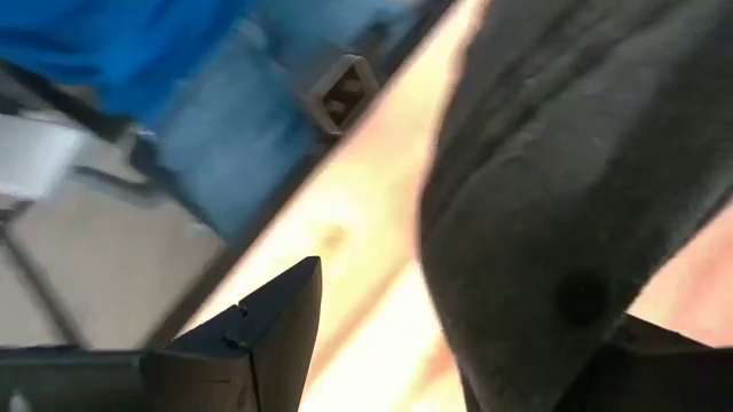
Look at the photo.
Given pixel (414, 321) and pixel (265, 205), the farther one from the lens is pixel (265, 205).
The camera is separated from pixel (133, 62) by 48.5 cm.
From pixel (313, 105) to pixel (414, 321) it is 14.4 cm.
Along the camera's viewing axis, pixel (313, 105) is 22.9 cm out.
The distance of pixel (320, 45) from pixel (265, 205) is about 34.7 cm.
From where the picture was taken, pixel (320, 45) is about 52.9 cm away.
